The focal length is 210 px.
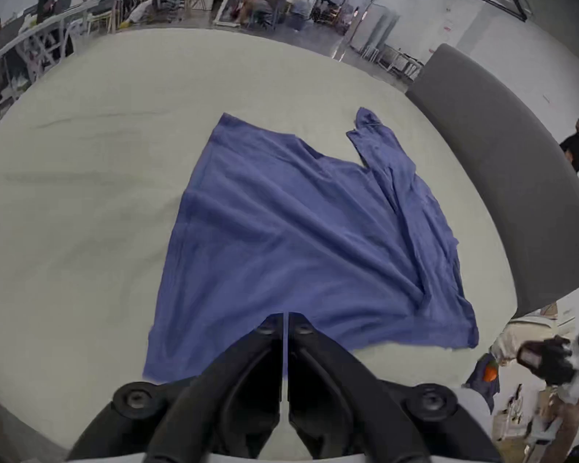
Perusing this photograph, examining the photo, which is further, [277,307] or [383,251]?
[383,251]

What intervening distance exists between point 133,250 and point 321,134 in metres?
0.417

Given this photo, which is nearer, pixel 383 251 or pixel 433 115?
pixel 383 251

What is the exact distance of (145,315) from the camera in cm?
17.6

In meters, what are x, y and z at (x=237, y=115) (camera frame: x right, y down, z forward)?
(-0.104, -0.232, 0.365)

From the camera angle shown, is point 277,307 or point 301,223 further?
point 301,223

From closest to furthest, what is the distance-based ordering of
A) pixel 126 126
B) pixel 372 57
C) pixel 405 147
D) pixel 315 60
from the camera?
pixel 126 126, pixel 405 147, pixel 315 60, pixel 372 57

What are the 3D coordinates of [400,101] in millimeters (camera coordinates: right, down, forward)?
(606, -694, 878)

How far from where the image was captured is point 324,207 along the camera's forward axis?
1.062ft

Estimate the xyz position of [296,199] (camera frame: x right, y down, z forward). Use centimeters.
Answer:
(1.1, -4.9, 31.1)

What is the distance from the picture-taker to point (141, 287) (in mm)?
187

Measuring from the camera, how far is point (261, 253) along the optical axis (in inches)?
10.03

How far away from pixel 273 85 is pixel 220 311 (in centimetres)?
55.9

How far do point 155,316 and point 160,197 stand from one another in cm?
15.3

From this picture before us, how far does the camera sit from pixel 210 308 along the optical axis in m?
0.203

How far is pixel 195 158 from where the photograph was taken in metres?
0.287

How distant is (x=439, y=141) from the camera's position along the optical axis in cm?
79.7

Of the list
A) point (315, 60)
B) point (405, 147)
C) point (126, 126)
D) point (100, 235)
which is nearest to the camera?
point (100, 235)

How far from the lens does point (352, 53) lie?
13.215 feet

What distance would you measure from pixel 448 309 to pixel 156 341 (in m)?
0.475

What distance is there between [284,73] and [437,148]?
0.717 meters

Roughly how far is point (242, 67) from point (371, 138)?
0.442 meters

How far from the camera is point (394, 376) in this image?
23.0cm
